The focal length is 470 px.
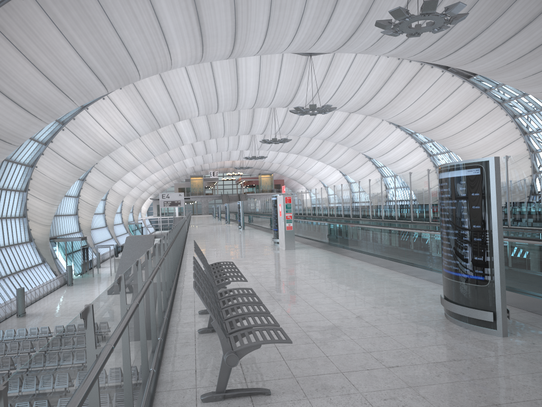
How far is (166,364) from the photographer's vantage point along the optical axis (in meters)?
4.48

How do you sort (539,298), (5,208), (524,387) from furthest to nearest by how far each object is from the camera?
(5,208) → (539,298) → (524,387)

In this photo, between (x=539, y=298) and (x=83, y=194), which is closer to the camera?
(x=539, y=298)

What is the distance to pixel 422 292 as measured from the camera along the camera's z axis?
24.3 feet

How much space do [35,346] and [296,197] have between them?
50.4ft

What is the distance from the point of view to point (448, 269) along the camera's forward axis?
5557 mm

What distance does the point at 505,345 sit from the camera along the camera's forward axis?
4.62 m

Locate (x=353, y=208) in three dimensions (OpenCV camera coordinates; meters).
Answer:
(2.99, 0.16, 17.04)

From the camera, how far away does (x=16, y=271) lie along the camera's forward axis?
37.1 m

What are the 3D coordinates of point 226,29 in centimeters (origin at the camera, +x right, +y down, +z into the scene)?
(-251, -976, 2636)

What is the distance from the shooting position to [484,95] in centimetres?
4422

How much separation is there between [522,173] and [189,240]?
16401 mm

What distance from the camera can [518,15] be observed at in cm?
2724

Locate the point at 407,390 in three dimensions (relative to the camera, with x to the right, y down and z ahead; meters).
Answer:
(1.06, 1.44, 3.62)

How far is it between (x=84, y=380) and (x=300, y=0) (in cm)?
2637

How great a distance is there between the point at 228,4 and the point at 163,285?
69.1 feet

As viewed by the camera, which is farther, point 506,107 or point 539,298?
point 506,107

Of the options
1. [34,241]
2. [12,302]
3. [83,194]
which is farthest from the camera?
[83,194]

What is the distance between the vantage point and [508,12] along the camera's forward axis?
88.8 feet

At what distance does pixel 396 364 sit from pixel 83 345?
305 cm

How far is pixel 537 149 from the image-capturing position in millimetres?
46805

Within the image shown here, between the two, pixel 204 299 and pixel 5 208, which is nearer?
pixel 204 299

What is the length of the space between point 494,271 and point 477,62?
32221 mm
